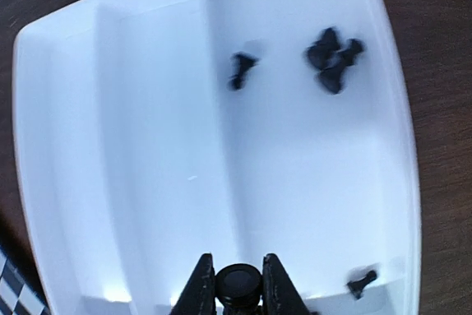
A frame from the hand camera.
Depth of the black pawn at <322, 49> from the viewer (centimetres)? 17.2
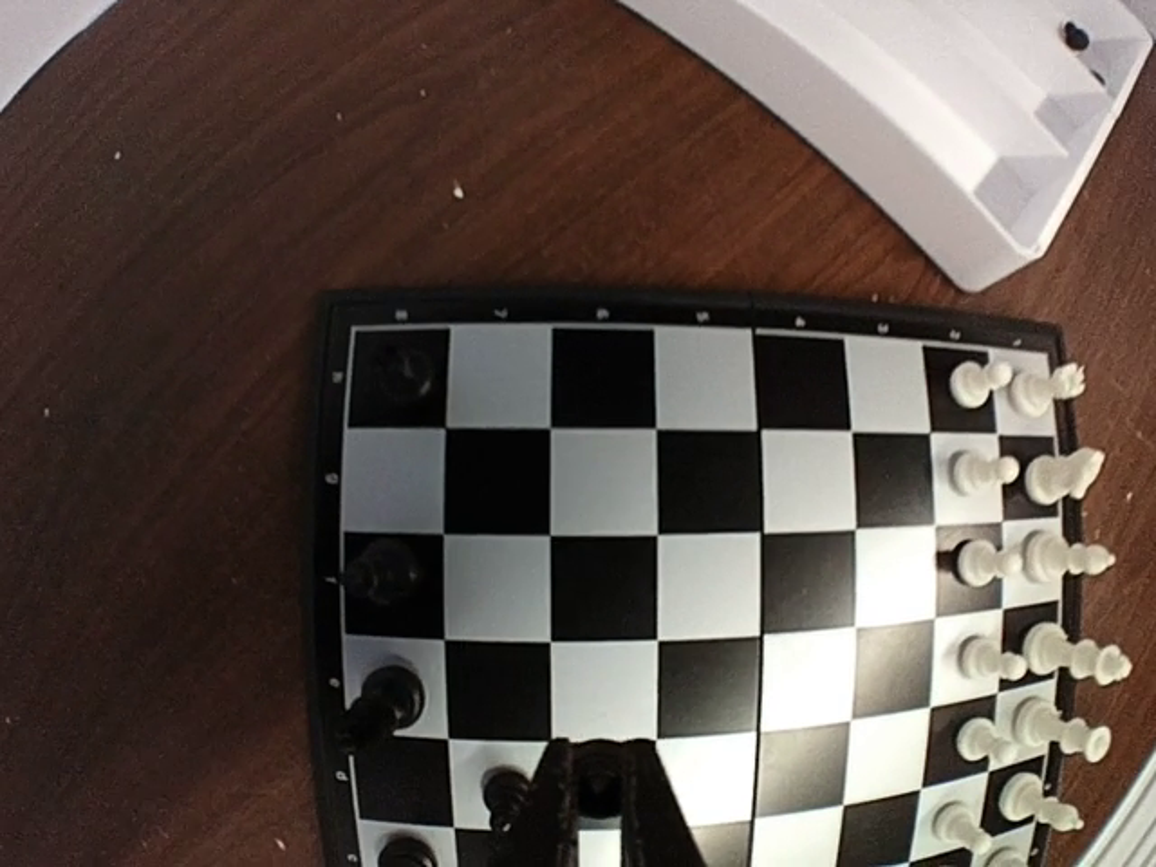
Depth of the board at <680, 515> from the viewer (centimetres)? 17.9
